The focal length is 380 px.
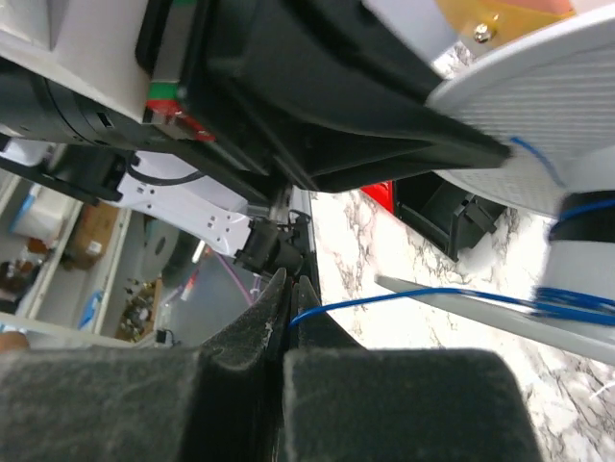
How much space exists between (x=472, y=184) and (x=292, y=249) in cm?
47.6

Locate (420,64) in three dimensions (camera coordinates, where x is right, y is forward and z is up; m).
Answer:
(0.037, 0.126, 0.057)

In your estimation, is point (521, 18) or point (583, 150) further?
point (521, 18)

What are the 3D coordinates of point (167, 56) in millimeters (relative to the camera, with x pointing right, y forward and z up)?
(-31, 80, 38)

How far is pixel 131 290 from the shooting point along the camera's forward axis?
2413 millimetres

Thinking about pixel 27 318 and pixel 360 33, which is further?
pixel 27 318

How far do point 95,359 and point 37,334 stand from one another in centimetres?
244.0

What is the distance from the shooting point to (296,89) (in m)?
0.10

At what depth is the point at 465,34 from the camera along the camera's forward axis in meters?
0.45

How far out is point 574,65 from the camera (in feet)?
0.31

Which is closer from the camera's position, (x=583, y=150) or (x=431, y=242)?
(x=583, y=150)

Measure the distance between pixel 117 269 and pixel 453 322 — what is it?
7.754 feet

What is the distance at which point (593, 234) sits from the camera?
12.3 cm

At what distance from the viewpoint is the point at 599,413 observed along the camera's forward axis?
0.32m

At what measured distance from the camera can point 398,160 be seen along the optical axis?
0.16 meters

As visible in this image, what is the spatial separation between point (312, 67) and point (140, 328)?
252.3 centimetres

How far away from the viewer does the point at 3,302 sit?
2.02 m
